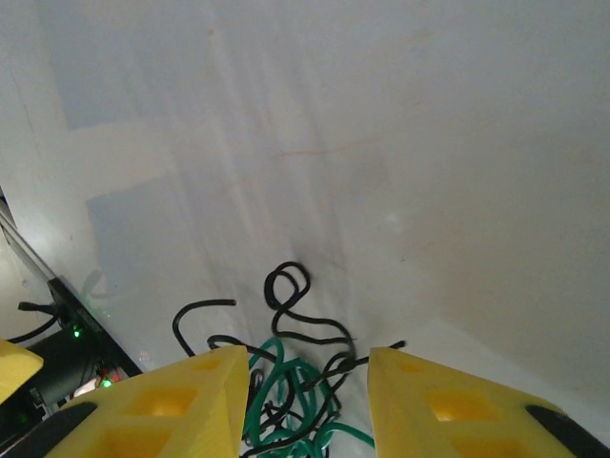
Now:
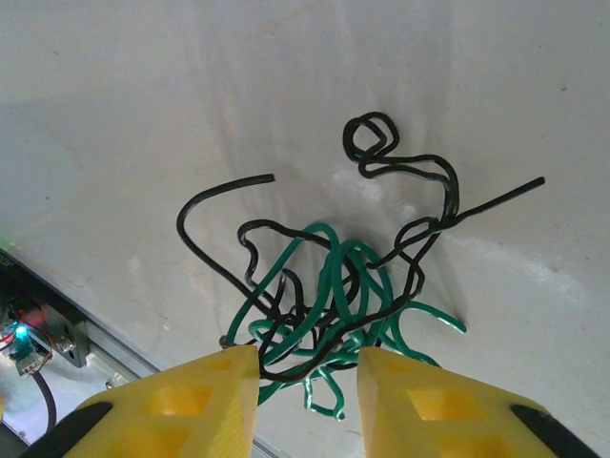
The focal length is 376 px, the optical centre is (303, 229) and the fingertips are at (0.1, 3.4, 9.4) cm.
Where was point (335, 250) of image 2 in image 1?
[278, 366]
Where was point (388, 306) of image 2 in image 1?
[308, 424]
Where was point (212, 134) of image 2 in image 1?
[200, 258]
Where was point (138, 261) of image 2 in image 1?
[168, 343]
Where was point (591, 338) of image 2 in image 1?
out of view
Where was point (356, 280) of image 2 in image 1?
[292, 394]
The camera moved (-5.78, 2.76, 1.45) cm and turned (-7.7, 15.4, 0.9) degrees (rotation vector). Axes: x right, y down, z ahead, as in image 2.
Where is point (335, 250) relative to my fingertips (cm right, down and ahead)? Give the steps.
Same point in image 1: (278, 366)
Lens distortion: small
With the camera's turn undone = (278, 366) rotated by (7.7, -15.4, -0.9) degrees = (177, 318)
Parallax in x = 177 - 335 = -158 px
Pixels from centre = 177 - 303 = -126 px
Depth = (focal length * move right - pixels from centre * move ahead) / parallax = (376 * (-5.78) - (-126) * 1.45) / (-158) = (-2173.28 - (-182.7)) / (-158) = -1990.58 / (-158) = 12.6 cm
Right of the camera = (x - centre x) * depth / focal length = (335 - 303) * 12.6 / 376 = 1.1 cm
Down from the camera = (y - centre y) * depth / focal length = (250 - 229) * 12.6 / 376 = 0.7 cm
Offset = (right, down, depth) - fingertips = (1.1, 0.7, 12.6) - (0.1, 3.4, 9.4) = (1.0, -2.7, 3.2) cm
Is that point where the fingertips would close? no
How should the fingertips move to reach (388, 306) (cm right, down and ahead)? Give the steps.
Same point in image 1: (308, 424)
Lens distortion: small
With the camera's turn undone = (308, 424) rotated by (7.7, -15.4, -0.9) degrees = (210, 369)
Parallax in x = 210 - 388 = -178 px
Pixels from centre = 210 - 303 = -93 px
Depth = (focal length * move right - pixels from centre * move ahead) / parallax = (376 * (-5.78) - (-93) * 1.45) / (-178) = (-2173.28 - (-134.85)) / (-178) = -2038.43 / (-178) = 11.5 cm
Right of the camera = (x - centre x) * depth / focal length = (388 - 303) * 11.5 / 376 = 2.6 cm
Down from the camera = (y - centre y) * depth / focal length = (306 - 229) * 11.5 / 376 = 2.4 cm
Offset = (right, down, depth) - fingertips = (2.6, 2.4, 11.5) - (0.1, 3.4, 9.4) = (2.5, -1.0, 2.1) cm
Is that point where the fingertips would close? no
